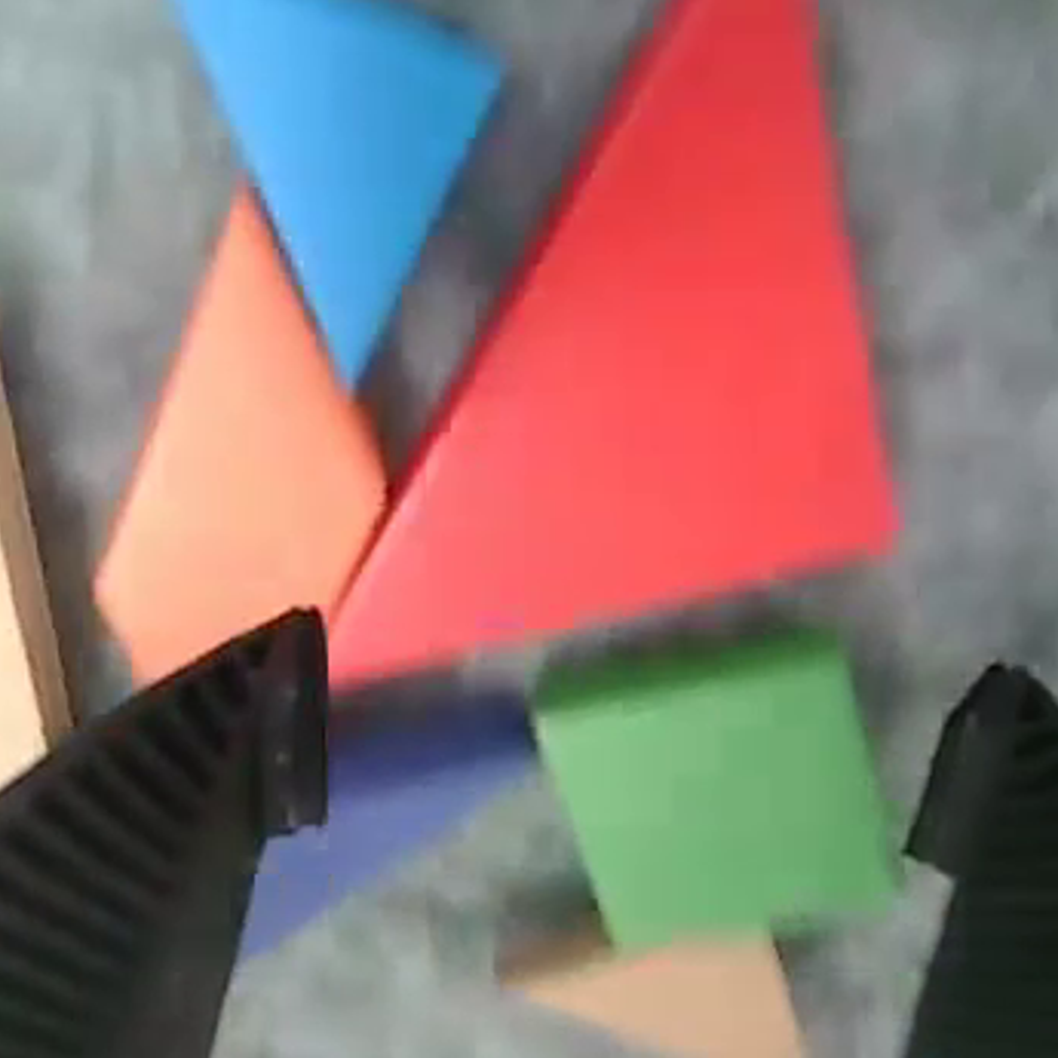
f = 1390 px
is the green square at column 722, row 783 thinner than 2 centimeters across nope
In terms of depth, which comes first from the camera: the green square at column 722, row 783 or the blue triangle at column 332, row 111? The blue triangle sits closer.
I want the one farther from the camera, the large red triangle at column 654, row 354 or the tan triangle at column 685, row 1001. I think the tan triangle.
